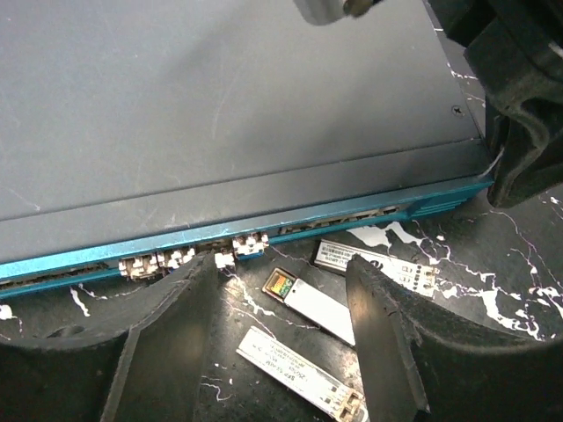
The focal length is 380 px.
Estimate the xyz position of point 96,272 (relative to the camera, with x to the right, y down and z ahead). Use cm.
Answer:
(-8.1, 2.7, 16.6)

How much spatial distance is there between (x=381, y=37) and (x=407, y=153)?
2.39 inches

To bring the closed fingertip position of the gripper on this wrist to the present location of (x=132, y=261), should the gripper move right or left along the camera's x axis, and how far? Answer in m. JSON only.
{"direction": "left", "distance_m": 0.058}

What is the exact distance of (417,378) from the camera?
0.229 ft

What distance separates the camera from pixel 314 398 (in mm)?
152

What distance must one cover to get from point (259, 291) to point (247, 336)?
22 millimetres

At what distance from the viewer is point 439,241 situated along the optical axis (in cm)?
19.4

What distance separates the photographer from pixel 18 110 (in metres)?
0.149

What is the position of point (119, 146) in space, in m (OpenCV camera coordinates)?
(-0.063, -0.025, 0.148)

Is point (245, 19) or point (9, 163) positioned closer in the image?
point (9, 163)

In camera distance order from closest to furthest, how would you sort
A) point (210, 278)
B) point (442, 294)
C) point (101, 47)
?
point (210, 278)
point (101, 47)
point (442, 294)

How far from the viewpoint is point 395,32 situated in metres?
0.180

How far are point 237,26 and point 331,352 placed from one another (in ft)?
0.503

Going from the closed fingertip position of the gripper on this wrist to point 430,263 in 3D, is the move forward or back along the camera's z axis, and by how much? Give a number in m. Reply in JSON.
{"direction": "forward", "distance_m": 0.041}

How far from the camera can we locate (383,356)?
0.093m

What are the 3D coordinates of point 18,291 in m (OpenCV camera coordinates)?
(-0.114, 0.035, 0.163)

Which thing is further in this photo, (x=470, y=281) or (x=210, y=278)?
(x=470, y=281)

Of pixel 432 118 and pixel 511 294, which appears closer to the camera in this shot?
pixel 432 118

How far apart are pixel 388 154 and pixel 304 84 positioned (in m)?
0.047

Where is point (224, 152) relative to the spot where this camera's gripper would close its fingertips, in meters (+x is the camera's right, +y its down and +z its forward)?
(-0.022, -0.042, 0.002)

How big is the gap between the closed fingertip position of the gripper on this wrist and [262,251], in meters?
0.020

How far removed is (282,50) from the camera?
170 mm

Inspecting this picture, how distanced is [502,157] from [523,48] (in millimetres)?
78

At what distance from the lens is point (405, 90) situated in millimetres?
169

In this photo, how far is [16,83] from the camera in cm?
15.3

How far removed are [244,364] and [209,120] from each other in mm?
106

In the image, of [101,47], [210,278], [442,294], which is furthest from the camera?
[442,294]
